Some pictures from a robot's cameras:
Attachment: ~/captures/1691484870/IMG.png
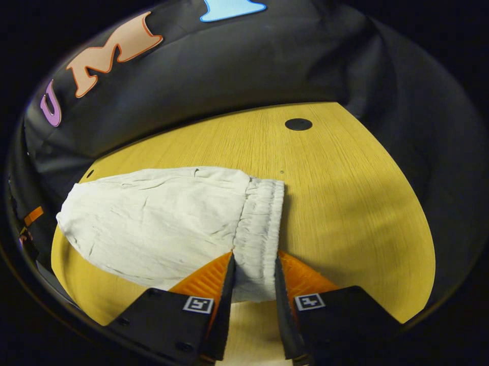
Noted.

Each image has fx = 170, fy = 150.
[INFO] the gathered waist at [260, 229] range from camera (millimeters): 147
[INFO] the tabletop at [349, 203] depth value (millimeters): 157
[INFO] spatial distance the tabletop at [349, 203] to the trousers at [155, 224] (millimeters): 245
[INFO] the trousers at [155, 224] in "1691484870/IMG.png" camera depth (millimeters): 191
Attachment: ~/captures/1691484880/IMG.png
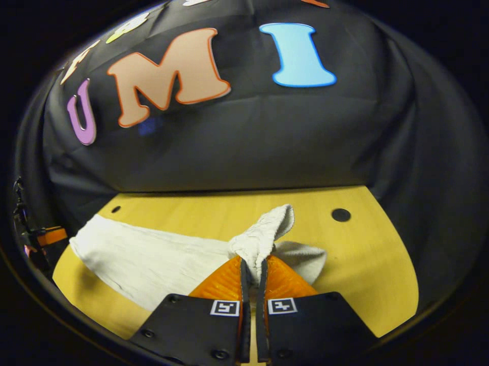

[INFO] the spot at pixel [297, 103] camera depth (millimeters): 345
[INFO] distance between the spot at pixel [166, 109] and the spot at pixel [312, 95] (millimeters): 388
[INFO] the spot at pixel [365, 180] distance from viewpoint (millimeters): 432
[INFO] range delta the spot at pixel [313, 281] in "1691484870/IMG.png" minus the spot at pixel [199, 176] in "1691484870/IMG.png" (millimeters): -154
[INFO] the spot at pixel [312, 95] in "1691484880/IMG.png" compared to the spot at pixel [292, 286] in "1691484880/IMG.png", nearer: spot at pixel [292, 286] in "1691484880/IMG.png"
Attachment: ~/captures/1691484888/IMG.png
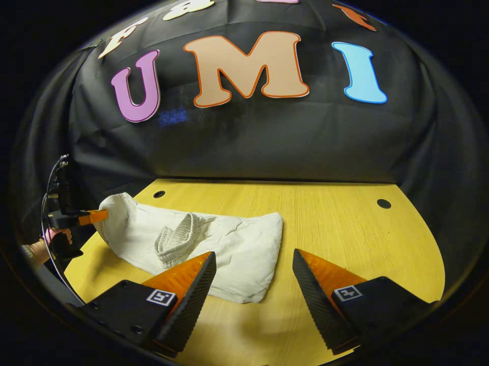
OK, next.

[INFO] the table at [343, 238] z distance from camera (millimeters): 404
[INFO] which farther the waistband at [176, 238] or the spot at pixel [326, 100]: spot at pixel [326, 100]
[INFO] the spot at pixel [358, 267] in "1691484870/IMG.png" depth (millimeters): 106
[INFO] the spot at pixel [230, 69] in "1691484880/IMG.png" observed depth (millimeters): 315
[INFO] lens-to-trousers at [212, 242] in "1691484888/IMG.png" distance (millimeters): 339
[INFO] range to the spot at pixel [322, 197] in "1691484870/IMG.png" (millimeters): 173
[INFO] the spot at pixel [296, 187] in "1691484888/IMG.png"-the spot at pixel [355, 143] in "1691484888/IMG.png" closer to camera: spot at pixel [355, 143] in "1691484888/IMG.png"
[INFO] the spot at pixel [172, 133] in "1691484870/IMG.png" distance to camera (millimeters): 423
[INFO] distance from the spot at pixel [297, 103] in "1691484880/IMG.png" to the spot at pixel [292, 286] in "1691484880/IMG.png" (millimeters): 412
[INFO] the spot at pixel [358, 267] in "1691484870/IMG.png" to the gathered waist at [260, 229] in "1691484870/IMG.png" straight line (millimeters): 110
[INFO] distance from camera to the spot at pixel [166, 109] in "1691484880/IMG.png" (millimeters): 377
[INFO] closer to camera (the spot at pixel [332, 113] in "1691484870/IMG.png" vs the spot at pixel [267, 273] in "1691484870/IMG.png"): spot at pixel [267, 273] in "1691484870/IMG.png"
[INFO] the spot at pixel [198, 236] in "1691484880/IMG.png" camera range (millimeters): 384
